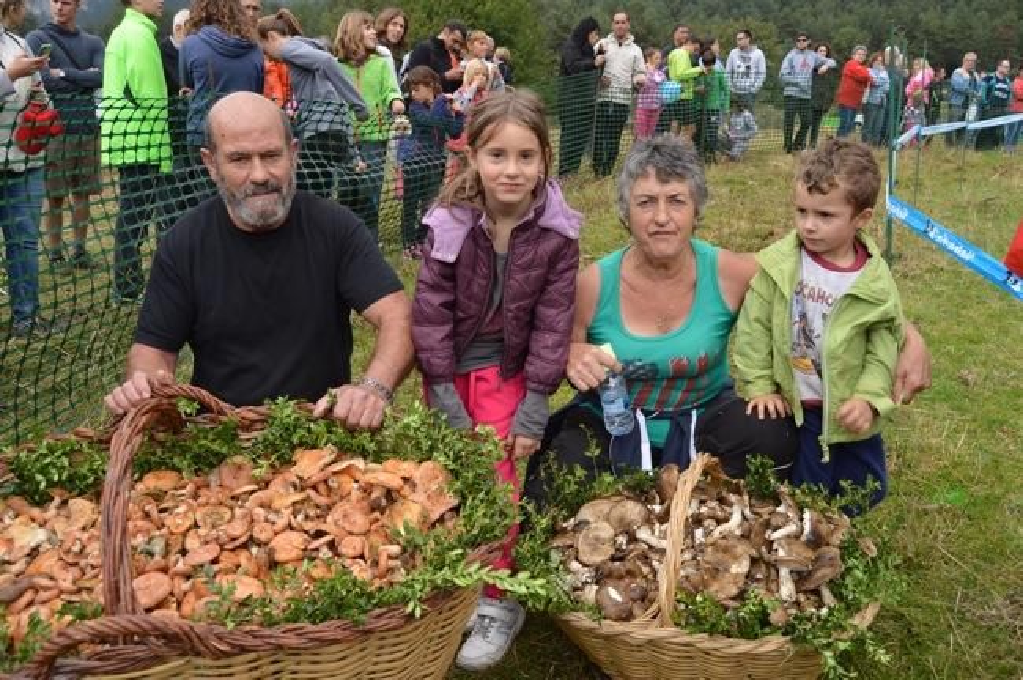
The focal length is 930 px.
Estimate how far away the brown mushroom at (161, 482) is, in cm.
258.2
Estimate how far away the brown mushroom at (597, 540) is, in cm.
281.4
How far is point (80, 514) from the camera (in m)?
2.424
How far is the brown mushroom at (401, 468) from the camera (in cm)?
255.5
